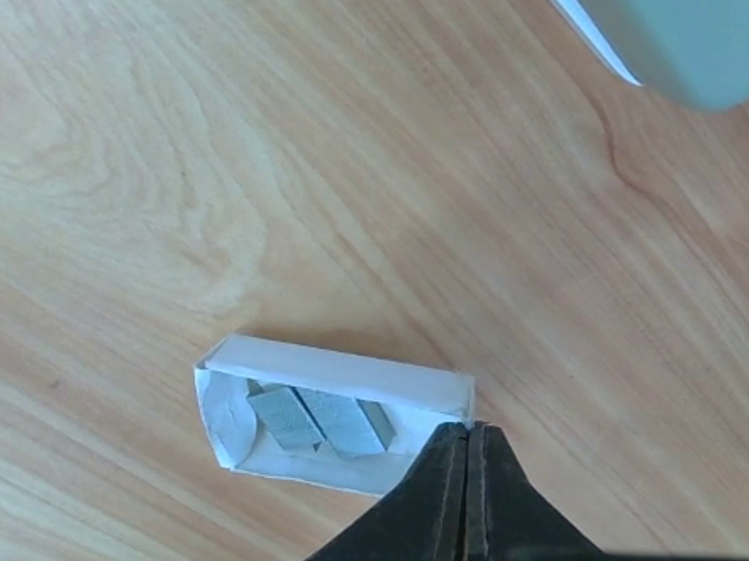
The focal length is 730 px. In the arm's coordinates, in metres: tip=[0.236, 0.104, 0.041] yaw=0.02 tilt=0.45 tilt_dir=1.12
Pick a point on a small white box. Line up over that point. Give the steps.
Small white box: at (426, 395)
Going straight down, the gripper lands at: (415, 373)
Gap right in the image ≈ -0.001 m
Gap up in the image ≈ 0.008 m, after correcting for the viewing angle (in raw pixels, the point is below the landing spot)
Image right, in the arm's axes = (cos(yaw), sin(yaw)) = (cos(0.02), sin(0.02)) = (1.000, 0.020)
Image up, in the arm's axes = (-sin(yaw), cos(yaw)) = (-0.020, 1.000)
Move = gap right × image right + gap up × image up = -0.001 × (1.000, 0.020) + 0.008 × (-0.020, 1.000) = (-0.001, 0.008) m
New position = tip + move = (0.236, 0.104) + (-0.001, 0.008) = (0.235, 0.112) m
Length of the move = √((-0.001)² + 0.008²) = 0.008 m
Lined up already (within 0.02 m)? 0.008 < 0.02, so yes
